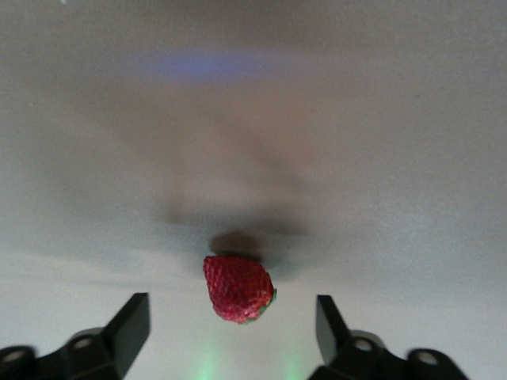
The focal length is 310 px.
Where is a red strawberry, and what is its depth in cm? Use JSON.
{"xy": [240, 286], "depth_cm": 14.8}
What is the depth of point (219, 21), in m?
0.081
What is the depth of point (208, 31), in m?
0.083
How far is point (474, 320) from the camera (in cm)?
19.9
